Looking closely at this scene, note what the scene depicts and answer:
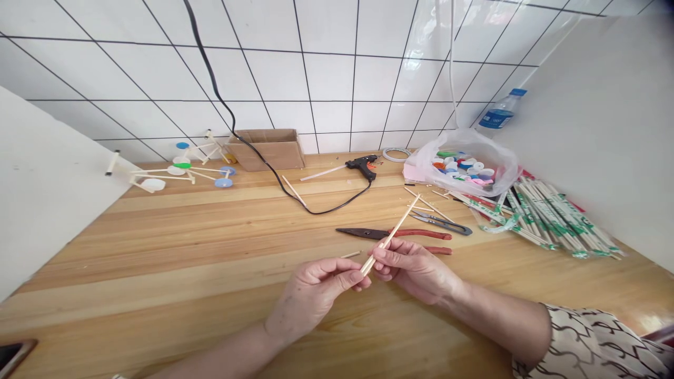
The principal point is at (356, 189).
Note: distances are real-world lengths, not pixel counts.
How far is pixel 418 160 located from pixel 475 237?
239 mm

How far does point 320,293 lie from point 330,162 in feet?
1.306

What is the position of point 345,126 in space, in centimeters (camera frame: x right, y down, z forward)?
(-2.9, -22.6, 44.5)

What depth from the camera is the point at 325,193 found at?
382 millimetres

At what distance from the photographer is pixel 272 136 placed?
41.7 centimetres

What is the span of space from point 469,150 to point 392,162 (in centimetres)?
25.7

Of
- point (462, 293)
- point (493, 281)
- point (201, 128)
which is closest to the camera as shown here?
point (462, 293)

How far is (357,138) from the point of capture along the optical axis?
489mm

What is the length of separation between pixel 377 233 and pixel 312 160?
0.334 m

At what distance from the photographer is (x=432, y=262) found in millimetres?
191

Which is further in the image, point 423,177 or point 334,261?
point 423,177

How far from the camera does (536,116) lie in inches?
16.85

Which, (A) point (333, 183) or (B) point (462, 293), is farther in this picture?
(A) point (333, 183)

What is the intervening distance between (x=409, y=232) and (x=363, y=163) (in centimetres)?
25.4

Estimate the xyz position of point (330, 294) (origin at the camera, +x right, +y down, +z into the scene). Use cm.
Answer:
(-2.7, 14.7, 17.3)

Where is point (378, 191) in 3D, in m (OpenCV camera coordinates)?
(0.054, 0.006, 0.395)

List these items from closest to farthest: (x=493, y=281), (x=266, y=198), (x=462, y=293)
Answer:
1. (x=462, y=293)
2. (x=493, y=281)
3. (x=266, y=198)

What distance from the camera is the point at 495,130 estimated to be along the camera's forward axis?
1.561ft

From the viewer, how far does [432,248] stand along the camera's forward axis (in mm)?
273

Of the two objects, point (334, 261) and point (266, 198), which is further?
point (266, 198)

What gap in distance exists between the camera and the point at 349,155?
514 millimetres

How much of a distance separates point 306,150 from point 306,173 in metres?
0.119

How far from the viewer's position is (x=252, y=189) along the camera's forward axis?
38.2 centimetres
